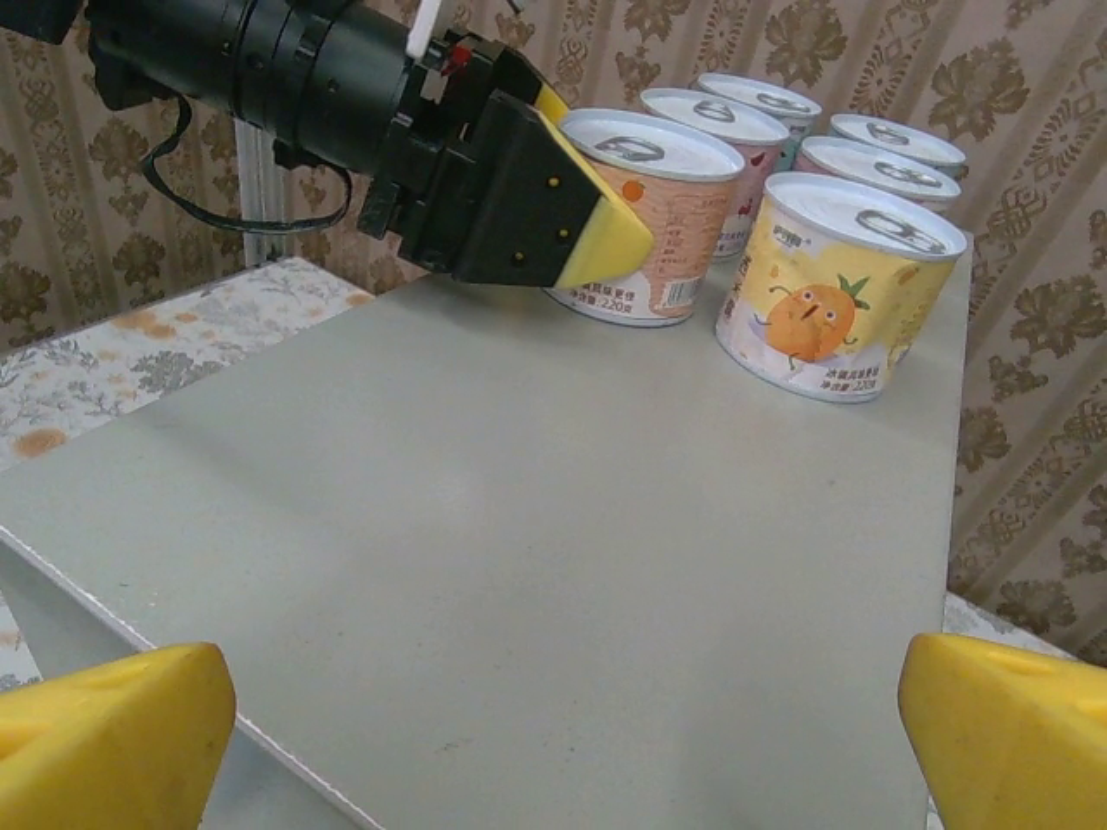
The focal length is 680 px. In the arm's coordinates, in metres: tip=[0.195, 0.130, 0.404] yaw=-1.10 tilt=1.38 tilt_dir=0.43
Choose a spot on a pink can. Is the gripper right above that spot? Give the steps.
Pink can: pixel (755, 134)
Going straight down, the gripper lands at: (518, 813)
Offset right in the picture: about 0.092 m
Offset up in the picture: about 0.275 m
Picture right, in the arm's axes = (cos(yaw), sin(yaw)) = (cos(-1.10), sin(-1.10)) = (0.454, -0.891)
Picture up, in the arm's axes = (-sin(yaw), cos(yaw)) = (0.891, 0.454)
Move = offset right * picture right + offset up * picture up = 0.092 * (0.454, -0.891) + 0.275 * (0.891, 0.454) = (0.287, 0.043) m
Target = tip + move = (0.195, 0.130) + (0.287, 0.043) = (0.482, 0.173) m
Length of the move = sqrt(0.287^2 + 0.043^2) = 0.290 m
Lined up (within 0.02 m)? 0.290 >= 0.02, so no
